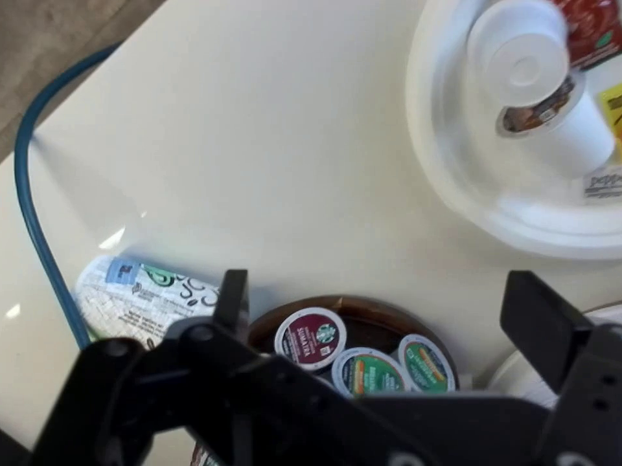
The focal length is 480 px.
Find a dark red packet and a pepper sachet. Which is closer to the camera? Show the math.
Dark red packet: pixel (597, 32), depth ≈ 25.3 cm
Pepper sachet: pixel (613, 181), depth ≈ 29.0 cm
Compare the depths: 25.3 < 29.0
Closer: dark red packet
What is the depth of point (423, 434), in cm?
8.5
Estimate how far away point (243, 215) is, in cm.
35.1
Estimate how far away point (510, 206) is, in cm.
30.3
